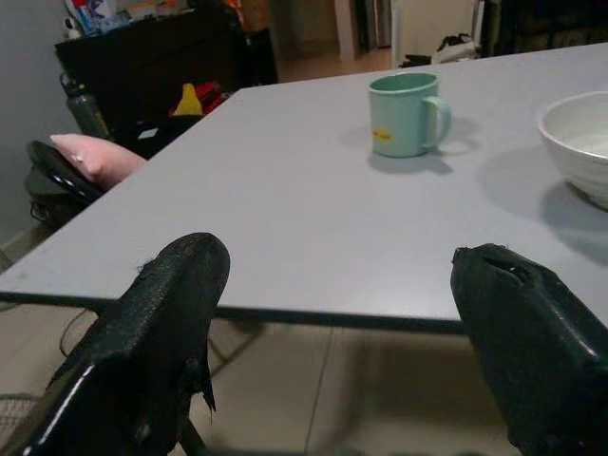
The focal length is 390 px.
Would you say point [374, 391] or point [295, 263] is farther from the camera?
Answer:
That would be point [374, 391].
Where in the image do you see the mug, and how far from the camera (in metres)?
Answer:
[406, 113], 0.412 m
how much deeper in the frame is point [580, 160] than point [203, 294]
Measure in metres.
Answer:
Approximately 0.185 m.
